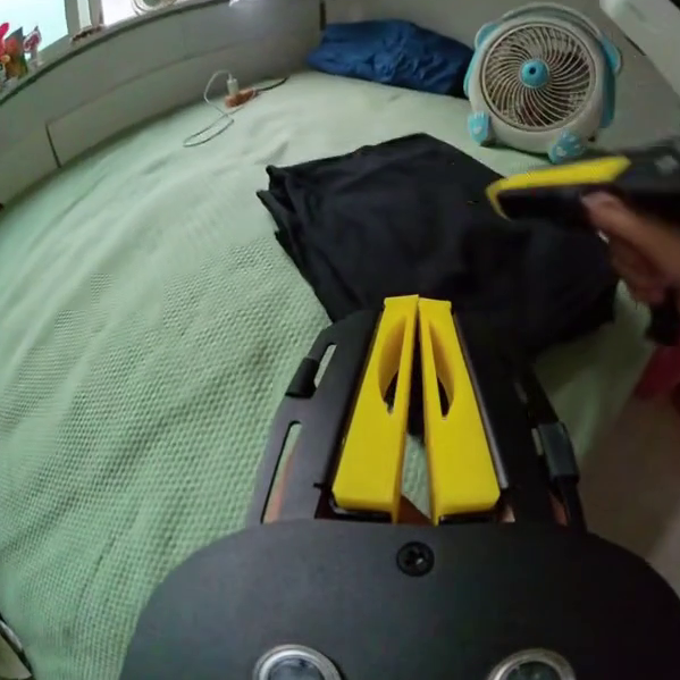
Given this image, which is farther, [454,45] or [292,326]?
[454,45]

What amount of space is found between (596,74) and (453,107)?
17.26 inches

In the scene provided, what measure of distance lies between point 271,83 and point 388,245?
1.244 m

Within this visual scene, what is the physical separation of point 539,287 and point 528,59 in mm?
509

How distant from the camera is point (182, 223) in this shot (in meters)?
0.484

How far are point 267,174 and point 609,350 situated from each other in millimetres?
608

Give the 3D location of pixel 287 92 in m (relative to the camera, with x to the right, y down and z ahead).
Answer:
(-0.238, -0.859, 0.929)

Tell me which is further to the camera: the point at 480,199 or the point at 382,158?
the point at 382,158

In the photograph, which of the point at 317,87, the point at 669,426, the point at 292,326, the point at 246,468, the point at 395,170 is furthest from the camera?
the point at 317,87

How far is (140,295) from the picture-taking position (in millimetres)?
398

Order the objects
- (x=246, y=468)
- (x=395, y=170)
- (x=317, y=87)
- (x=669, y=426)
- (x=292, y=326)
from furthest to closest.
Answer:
(x=317, y=87), (x=669, y=426), (x=395, y=170), (x=292, y=326), (x=246, y=468)

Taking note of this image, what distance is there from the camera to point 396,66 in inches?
31.43

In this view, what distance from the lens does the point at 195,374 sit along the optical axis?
319mm

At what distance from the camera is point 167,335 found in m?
0.351

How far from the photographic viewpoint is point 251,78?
1176 mm

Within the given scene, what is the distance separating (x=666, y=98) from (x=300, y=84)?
1217 mm

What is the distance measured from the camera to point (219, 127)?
0.786 m

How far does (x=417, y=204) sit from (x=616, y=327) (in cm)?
30.7

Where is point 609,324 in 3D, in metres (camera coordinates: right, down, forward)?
(0.320, -0.015, 0.287)

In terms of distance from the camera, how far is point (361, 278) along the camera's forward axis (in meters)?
0.318

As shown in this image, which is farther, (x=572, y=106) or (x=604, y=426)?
(x=572, y=106)

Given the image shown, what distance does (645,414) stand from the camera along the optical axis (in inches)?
26.89

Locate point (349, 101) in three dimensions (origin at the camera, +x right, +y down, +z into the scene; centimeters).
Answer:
(-1.2, -68.5, 76.9)
